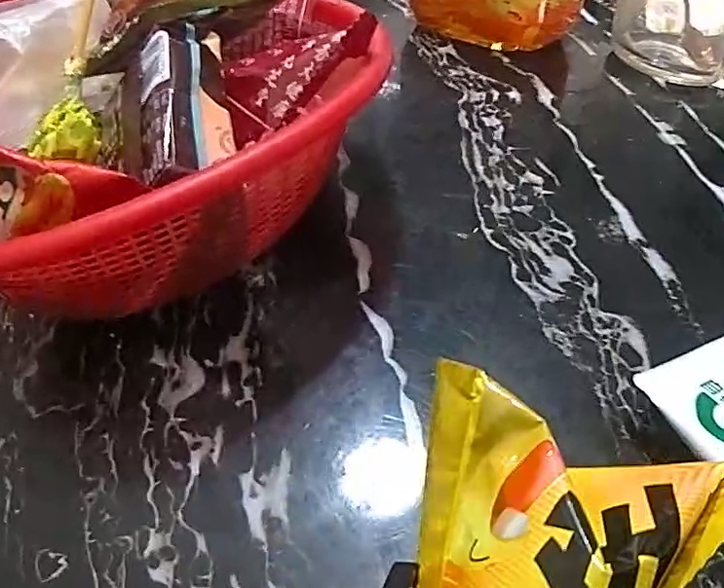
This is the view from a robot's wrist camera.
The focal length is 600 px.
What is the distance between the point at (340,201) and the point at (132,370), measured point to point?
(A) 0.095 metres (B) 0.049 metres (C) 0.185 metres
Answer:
(A)
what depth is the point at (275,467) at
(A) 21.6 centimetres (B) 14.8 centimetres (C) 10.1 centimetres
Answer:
(B)
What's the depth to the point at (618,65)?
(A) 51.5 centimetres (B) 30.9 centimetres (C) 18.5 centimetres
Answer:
(B)
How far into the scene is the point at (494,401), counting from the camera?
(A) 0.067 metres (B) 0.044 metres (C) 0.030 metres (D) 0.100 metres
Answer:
(D)
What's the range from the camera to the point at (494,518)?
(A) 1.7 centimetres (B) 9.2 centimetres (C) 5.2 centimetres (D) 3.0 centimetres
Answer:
(B)
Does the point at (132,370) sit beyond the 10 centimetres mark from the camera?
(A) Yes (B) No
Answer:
(A)
